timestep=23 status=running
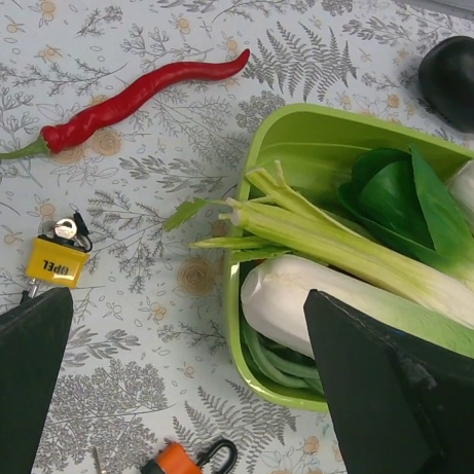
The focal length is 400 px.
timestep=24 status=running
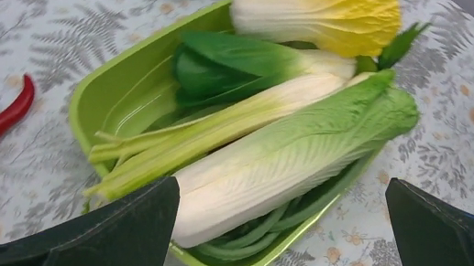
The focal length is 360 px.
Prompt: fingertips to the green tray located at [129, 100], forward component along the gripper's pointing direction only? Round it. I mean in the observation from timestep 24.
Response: That'd be 24 cm.

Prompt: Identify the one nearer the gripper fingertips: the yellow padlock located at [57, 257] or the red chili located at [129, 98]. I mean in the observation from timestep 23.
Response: The yellow padlock is the closer one.

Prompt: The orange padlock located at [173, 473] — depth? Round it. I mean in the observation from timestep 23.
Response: Depth: 36 cm.

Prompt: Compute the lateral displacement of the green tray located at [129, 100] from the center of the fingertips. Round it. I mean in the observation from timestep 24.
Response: 19 cm to the left to line up with the green tray located at [129, 100].

